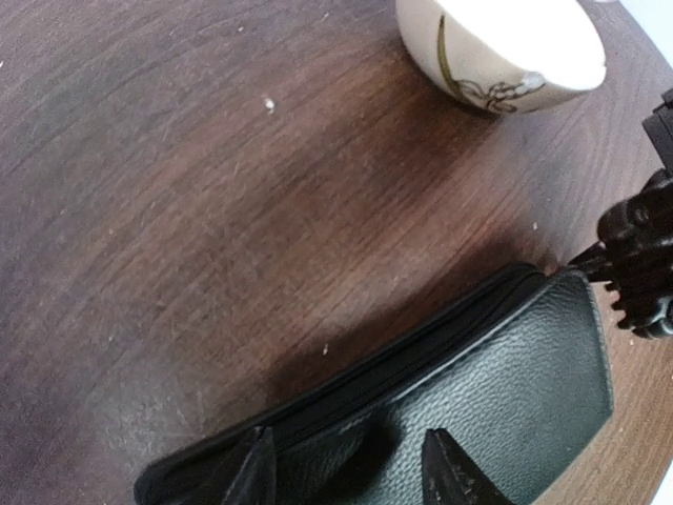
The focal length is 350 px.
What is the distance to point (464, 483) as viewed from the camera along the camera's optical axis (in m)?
0.06

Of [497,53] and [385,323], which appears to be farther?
[385,323]

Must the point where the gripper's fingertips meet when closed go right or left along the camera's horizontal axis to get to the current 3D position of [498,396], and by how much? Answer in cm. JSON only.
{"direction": "right", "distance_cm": 5.7}

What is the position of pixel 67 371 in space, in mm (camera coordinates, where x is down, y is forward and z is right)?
(46, 113, -117)

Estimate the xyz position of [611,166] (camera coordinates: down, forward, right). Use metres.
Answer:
(-0.072, 0.206, 0.198)

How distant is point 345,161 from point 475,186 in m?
0.07

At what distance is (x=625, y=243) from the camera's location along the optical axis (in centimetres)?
6.3

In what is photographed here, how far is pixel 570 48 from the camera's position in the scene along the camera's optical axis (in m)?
0.12

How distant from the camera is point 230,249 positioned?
138 millimetres

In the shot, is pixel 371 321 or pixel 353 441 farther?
pixel 371 321

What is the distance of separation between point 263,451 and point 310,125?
0.439 ft

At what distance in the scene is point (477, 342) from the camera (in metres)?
0.12

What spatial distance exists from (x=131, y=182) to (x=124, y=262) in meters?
0.04

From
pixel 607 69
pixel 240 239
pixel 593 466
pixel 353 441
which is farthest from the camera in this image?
pixel 607 69

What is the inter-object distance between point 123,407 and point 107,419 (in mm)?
10

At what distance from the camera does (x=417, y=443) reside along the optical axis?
10.9cm

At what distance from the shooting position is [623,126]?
0.22m

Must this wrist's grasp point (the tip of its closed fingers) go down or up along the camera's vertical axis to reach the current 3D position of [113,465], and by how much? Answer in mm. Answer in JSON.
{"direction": "down", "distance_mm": 33}

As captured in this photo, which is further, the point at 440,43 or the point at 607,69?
the point at 607,69

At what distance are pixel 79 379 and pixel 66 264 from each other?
0.161 ft

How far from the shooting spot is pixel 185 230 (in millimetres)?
135

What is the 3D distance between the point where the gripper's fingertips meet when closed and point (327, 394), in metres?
0.04

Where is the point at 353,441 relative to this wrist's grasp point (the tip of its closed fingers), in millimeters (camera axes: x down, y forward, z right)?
(5, 12, 2)

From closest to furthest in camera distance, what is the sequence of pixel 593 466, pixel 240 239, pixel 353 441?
pixel 353 441, pixel 240 239, pixel 593 466

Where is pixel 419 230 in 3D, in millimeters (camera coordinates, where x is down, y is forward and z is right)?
(-15, 158, 33)

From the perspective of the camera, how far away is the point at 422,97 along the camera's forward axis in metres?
0.17

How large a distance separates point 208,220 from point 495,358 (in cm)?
12.4
